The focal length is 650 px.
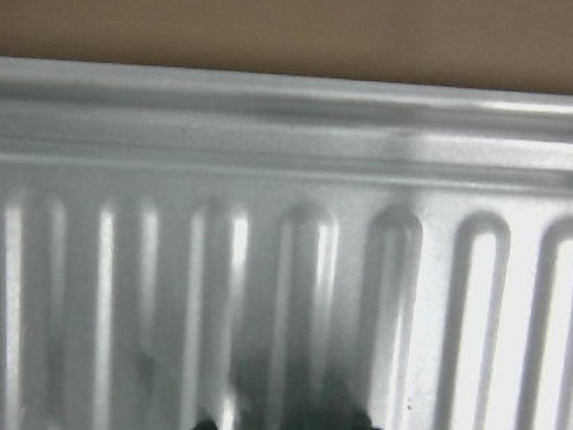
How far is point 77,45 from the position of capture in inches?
5.46

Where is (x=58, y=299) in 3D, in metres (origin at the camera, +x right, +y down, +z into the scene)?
(-0.051, 0.019, 0.141)

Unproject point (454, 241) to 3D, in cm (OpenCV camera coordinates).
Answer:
(3.8, 0.6, 15.1)

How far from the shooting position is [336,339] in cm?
15.0

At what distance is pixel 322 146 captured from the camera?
145 millimetres

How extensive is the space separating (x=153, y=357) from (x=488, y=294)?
78 millimetres

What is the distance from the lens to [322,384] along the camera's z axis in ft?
0.496

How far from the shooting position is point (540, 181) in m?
0.152

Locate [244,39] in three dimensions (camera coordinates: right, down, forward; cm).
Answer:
(-0.9, -3.8, 14.3)

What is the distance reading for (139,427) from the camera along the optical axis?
14.7 centimetres

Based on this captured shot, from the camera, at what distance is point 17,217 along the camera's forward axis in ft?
0.454

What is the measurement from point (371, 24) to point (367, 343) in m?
0.072

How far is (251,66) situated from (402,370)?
0.078 metres

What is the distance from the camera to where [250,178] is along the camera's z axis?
0.472 ft

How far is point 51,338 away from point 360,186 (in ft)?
0.253

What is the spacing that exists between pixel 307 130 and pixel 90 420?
0.082 m

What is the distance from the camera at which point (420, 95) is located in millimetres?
138

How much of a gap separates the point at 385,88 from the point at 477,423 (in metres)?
0.082
